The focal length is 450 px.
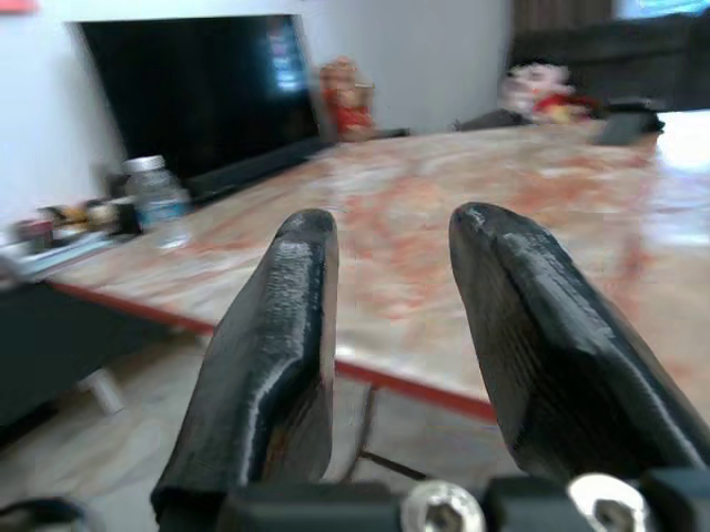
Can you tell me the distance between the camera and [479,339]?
88 mm

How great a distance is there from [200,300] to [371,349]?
23.2cm

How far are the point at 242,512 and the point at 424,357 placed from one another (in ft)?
0.933

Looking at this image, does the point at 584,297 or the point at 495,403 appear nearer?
the point at 584,297

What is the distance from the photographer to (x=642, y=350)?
2.49 inches

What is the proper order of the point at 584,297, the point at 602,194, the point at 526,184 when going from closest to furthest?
the point at 584,297, the point at 602,194, the point at 526,184

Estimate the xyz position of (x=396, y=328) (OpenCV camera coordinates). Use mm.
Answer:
(35, 56, 366)

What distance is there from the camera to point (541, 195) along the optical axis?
59.0 cm

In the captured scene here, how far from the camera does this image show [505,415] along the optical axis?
0.079m

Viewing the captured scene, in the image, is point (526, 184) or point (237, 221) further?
point (237, 221)

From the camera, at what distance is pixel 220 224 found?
2.595ft

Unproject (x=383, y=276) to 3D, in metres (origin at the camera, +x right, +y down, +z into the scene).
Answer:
(0.031, 0.017, 0.460)

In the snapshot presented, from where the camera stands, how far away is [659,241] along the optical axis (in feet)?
1.363

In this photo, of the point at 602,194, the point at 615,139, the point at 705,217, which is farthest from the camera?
the point at 615,139

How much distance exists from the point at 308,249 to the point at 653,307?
34.3 cm

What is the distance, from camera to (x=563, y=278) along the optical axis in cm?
6.5

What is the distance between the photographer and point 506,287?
69 millimetres

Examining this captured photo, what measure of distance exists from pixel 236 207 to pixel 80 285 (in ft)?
1.057

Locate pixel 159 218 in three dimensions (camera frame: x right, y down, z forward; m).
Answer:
(-0.283, -0.060, 0.656)

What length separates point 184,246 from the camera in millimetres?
708

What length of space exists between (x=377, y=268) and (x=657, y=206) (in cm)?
31.5

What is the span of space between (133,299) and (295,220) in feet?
1.681
